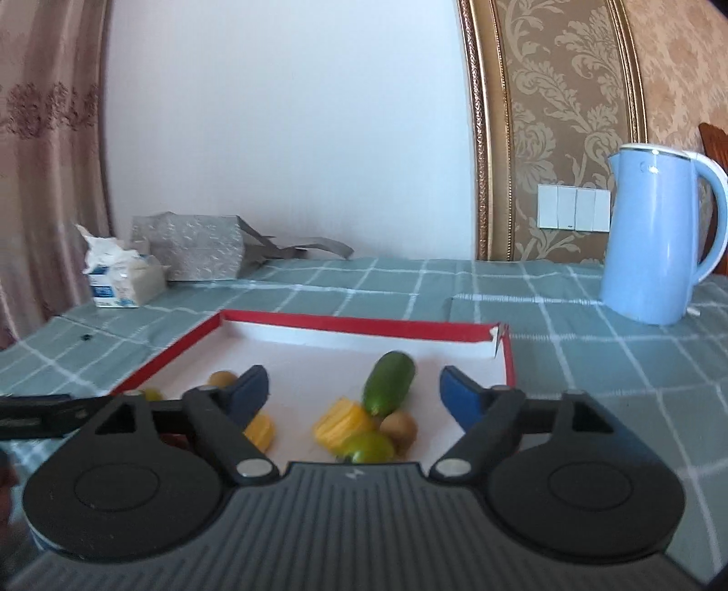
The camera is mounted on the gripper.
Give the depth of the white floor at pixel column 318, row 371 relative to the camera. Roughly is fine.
I'd estimate 313mm.
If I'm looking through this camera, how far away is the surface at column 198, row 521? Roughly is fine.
The camera is 40mm from the surface at column 198, row 521.
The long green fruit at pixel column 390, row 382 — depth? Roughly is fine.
237mm.
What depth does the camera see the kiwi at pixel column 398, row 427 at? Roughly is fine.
Looks like 207mm.
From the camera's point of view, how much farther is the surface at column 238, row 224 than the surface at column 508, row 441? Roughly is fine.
It's 489mm deeper.
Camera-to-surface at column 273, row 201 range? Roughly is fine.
Around 849mm.
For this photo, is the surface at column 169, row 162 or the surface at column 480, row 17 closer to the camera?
The surface at column 480, row 17.
